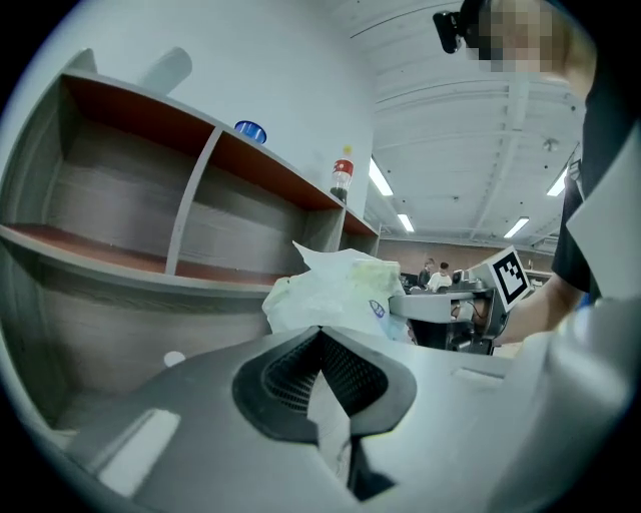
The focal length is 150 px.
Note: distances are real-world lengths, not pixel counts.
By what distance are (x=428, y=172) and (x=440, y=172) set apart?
0.666 ft

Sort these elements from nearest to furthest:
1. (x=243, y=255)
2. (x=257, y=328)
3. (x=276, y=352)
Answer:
(x=276, y=352) < (x=243, y=255) < (x=257, y=328)

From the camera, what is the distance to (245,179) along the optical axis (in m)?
0.30

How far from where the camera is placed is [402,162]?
2.06 meters

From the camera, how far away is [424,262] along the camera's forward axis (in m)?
4.51

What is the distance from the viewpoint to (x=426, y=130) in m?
1.35

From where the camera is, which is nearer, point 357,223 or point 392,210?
point 357,223

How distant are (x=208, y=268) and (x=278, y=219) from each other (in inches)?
8.22

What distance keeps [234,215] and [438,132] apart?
7.916ft

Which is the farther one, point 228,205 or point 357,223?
point 357,223

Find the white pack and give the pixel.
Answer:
[330,292]

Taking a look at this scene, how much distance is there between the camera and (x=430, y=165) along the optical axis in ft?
6.21

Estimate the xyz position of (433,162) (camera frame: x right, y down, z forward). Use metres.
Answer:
(1.735, -1.417, 1.813)

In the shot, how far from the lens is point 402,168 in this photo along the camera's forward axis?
2199 millimetres

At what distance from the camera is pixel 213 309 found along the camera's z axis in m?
0.28

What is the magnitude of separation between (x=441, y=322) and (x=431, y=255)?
18.078ft

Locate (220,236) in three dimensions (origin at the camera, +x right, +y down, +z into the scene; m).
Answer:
(-0.213, -0.037, 0.286)

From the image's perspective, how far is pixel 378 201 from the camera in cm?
345.6
